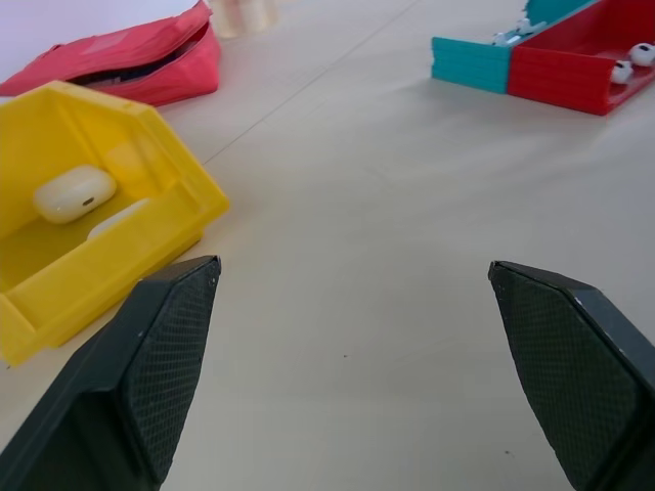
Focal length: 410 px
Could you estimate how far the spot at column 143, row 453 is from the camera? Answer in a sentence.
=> The camera is 2.5 inches from the spot at column 143, row 453.
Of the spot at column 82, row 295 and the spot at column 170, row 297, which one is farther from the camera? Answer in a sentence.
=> The farther one is the spot at column 82, row 295.
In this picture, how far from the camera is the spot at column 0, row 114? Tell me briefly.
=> Maybe 10.6 inches.
